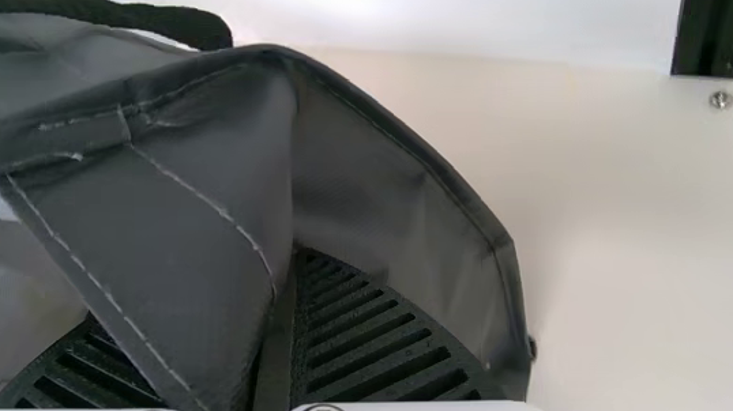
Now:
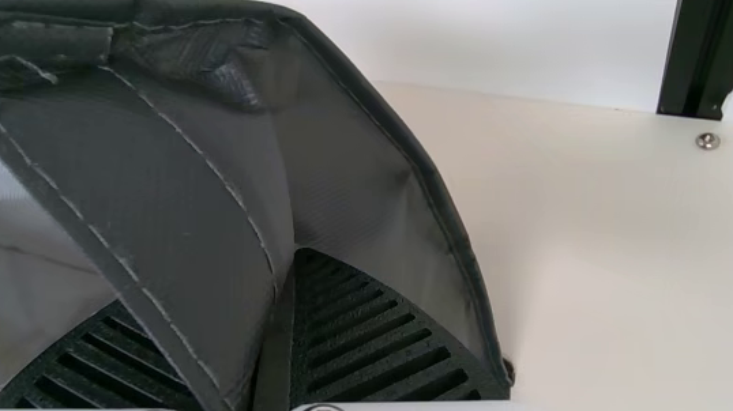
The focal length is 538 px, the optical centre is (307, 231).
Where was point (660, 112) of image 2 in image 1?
[673, 73]
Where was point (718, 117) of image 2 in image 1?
[732, 75]
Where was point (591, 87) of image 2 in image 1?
[605, 51]
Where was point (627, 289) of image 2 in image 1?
[640, 244]
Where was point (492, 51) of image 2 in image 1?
[506, 18]
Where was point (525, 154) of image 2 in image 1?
[540, 119]
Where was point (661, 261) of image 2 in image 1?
[673, 217]
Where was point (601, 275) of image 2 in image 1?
[614, 232]
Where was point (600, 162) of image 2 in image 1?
[614, 124]
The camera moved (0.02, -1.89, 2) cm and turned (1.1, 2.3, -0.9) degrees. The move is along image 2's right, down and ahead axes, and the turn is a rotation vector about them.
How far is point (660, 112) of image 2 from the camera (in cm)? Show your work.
In image 1: (673, 73)
Lens distortion: small
With the camera's turn undone = (673, 73) rotated by (-1.1, -2.3, 0.9) degrees = (643, 93)
Shift in y = 93 - 112 = -19 px
Pixels from centre = 93 - 231 = -138 px
Depth = (focal length * move down - pixels from centre * move ahead) / shift = (538 * (-1.89) - (-138) * 2) / (-19) = (-1016.82 - (-276)) / (-19) = -740.82 / (-19) = 39.0 cm
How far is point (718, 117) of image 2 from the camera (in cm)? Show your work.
In image 1: (732, 75)
Lens distortion: small
With the camera's turn undone = (732, 75) rotated by (-1.1, -2.3, 0.9) degrees = (698, 97)
Shift in x = 698 - 718 = -20 px
Pixels from centre = 698 - 307 = 391 px
Depth = (focal length * move right - pixels from centre * move ahead) / shift = (538 * 0.02 - 391 * 2) / (-20) = (10.76 - 782) / (-20) = -771.24 / (-20) = 38.6 cm
